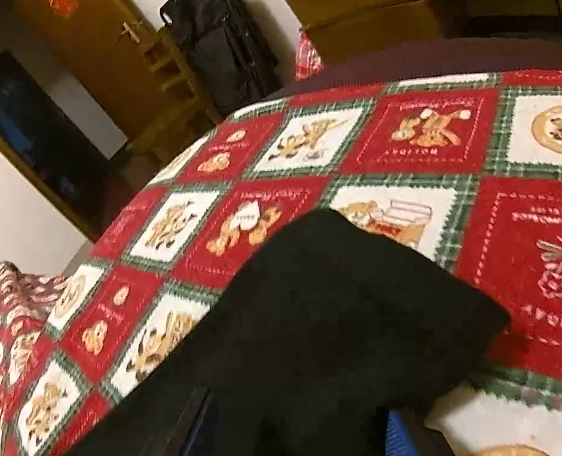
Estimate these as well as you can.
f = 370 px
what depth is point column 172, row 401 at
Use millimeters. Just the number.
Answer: 148
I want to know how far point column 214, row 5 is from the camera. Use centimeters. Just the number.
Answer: 138.3
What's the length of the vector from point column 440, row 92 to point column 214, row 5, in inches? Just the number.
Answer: 58.9
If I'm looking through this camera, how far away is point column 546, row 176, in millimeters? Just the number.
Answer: 147
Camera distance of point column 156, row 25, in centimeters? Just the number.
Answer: 180.3
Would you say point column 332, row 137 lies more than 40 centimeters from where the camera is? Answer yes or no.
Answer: No.
